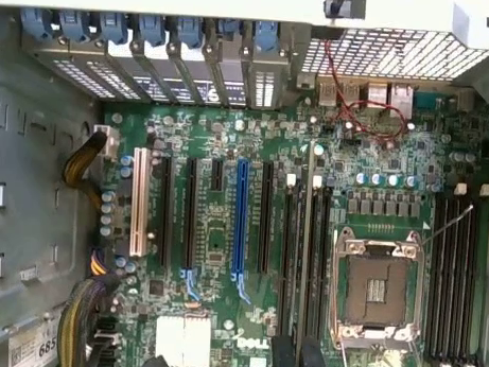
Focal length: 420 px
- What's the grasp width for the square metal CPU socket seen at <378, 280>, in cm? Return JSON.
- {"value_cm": 4.8}
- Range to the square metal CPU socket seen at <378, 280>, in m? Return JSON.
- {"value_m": 0.346}
